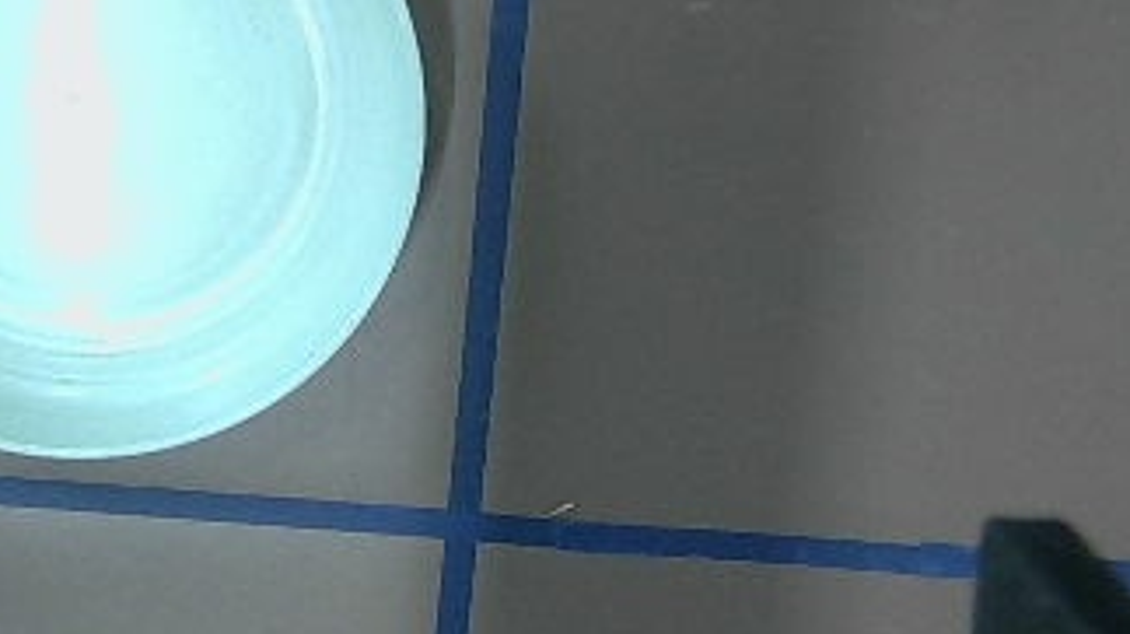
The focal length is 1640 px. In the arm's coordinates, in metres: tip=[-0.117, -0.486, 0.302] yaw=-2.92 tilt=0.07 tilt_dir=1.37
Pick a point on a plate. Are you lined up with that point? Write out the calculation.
Plate: pixel (61, 96)
Where the gripper would land: (456, 12)
Offset right in the picture ≈ -0.108 m
Offset up in the picture ≈ -0.022 m
Picture right, in the arm's axes = (cos(yaw), sin(yaw)) = (cos(-2.92), sin(-2.92)) = (-0.976, -0.220)
Picture up, in the arm's axes = (-sin(yaw), cos(yaw)) = (0.220, -0.976)
Move = offset right * picture right + offset up * picture up = -0.108 * (-0.976, -0.220) + (-0.022) * (0.220, -0.976) = (0.101, 0.045) m
New position = tip + move = (-0.117, -0.486) + (0.101, 0.045) = (-0.016, -0.441) m
Length of the move = sqrt(0.101^2 + 0.045^2) = 0.111 m
Lined up (within 0.02 m)? 0.111 >= 0.02, so no
